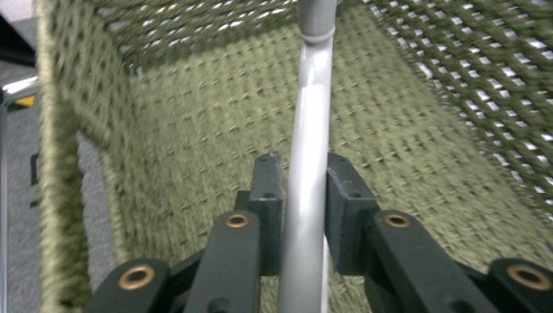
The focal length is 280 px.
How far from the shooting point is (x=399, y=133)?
8.96 inches

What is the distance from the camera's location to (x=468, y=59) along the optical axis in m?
0.210

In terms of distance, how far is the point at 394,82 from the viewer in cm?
24.9

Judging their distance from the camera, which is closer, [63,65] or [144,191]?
[63,65]

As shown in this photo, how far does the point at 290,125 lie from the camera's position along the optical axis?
0.764ft

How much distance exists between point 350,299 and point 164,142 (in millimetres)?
178

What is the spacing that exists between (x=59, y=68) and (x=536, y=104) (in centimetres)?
26.7

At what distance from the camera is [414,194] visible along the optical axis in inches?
8.10

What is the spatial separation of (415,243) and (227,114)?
7.91 inches

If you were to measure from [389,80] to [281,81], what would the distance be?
9.6 centimetres

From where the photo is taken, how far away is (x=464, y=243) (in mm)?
190

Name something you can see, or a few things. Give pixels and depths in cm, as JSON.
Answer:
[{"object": "bar", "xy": [309, 131], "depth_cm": 10.7}]

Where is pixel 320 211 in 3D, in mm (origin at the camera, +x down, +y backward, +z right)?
(18, -91, 14)

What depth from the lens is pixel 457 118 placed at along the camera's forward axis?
231mm

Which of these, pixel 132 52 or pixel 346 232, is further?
pixel 132 52

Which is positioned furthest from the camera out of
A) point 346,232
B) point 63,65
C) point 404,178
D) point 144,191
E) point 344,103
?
point 344,103

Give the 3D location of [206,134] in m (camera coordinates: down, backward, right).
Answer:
(-0.018, -0.232, -0.057)

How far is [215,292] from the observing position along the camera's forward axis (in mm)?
49
